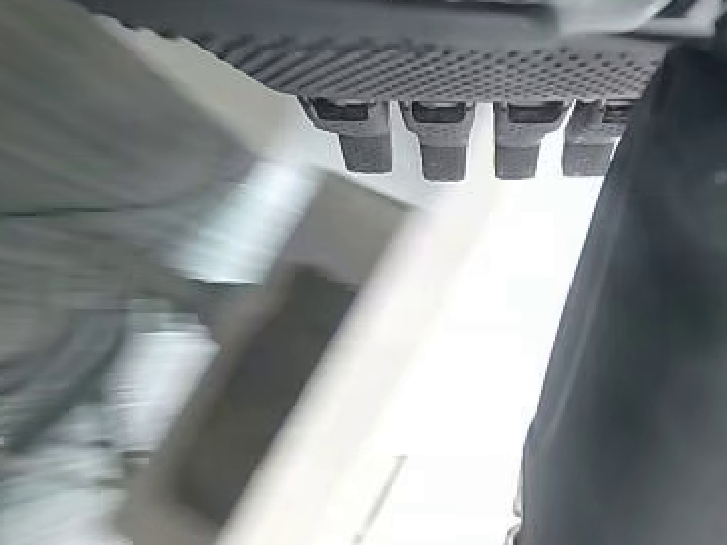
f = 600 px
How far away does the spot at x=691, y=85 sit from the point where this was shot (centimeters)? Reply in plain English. Close to 4.7 cm.
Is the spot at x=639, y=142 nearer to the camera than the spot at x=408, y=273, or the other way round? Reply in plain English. Should be the spot at x=639, y=142.
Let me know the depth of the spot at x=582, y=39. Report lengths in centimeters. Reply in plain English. Its depth is about 5.7 cm.
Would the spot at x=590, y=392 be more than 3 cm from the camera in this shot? Yes
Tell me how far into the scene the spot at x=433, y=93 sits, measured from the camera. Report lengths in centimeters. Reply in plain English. Roughly 8.8 cm.
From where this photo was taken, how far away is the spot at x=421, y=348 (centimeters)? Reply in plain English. It's roughly 41.8 cm from the lens.
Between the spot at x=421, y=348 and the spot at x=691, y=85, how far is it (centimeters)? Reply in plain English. Around 37.8 cm.
